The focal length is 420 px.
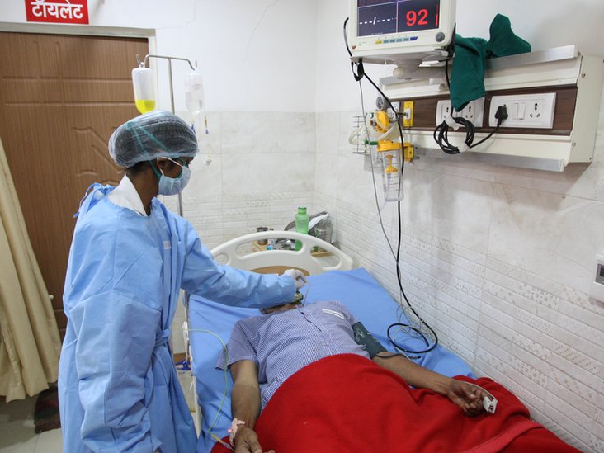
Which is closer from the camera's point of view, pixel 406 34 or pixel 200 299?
pixel 406 34

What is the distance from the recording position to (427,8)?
1261 mm

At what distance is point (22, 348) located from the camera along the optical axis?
2.41m

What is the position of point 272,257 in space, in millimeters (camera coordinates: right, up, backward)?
(-174, -186, -2503)

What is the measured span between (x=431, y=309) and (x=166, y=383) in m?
1.18

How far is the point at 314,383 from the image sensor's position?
140cm

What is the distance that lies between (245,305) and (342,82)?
1528mm

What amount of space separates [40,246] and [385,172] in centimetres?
228

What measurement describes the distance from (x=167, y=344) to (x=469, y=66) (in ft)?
4.41

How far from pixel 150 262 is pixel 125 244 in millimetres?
95

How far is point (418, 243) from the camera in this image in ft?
6.52

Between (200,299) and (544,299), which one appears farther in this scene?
(200,299)

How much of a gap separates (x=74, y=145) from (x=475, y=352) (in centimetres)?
256

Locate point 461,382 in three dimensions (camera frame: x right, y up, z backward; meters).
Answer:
(0.54, -0.53, -1.45)

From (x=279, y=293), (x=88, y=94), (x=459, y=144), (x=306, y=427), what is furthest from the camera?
(x=88, y=94)

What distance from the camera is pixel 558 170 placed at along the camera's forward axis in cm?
119

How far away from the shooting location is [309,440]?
3.96 feet

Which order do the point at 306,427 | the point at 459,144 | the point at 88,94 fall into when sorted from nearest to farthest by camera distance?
the point at 306,427, the point at 459,144, the point at 88,94

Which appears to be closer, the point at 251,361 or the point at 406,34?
the point at 406,34

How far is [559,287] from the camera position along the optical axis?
1338mm

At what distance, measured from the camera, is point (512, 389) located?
1534 millimetres

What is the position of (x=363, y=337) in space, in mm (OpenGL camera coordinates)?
(258, -465, -1784)

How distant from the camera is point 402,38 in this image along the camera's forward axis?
1.31 m
